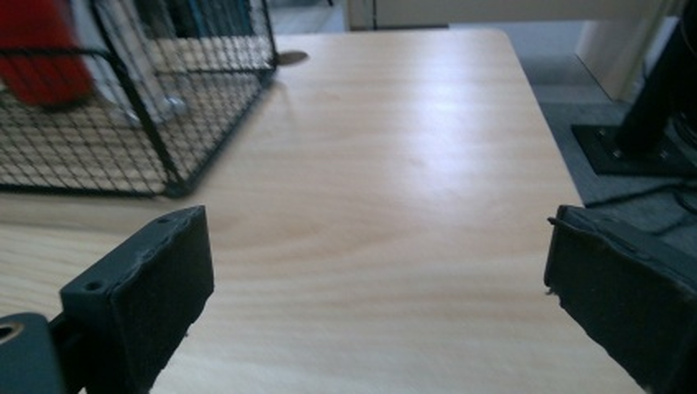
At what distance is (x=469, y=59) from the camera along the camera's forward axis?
371 millimetres

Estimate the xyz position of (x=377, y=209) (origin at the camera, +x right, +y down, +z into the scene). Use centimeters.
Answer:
(1.9, 0.7, 21.9)

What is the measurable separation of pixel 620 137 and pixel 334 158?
134.4cm

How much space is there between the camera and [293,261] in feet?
0.645

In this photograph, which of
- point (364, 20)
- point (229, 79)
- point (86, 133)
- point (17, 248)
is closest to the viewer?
point (17, 248)

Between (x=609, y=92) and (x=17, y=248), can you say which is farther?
(x=609, y=92)

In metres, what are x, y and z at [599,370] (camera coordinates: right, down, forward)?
(0.100, 0.069, 0.141)

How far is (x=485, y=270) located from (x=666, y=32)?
1834mm

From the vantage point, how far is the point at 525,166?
237mm

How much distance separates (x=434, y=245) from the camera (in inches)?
7.67

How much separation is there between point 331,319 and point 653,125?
4.570 feet

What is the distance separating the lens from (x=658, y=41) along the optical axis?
1418mm

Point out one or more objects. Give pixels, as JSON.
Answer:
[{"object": "basket", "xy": [122, 105]}, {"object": "red cup", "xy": [43, 79]}]

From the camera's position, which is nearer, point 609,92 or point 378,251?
point 378,251

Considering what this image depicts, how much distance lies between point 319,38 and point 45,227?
0.363 m

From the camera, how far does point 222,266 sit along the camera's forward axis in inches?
7.82

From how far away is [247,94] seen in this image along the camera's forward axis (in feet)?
1.152

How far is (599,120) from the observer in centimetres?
143.0
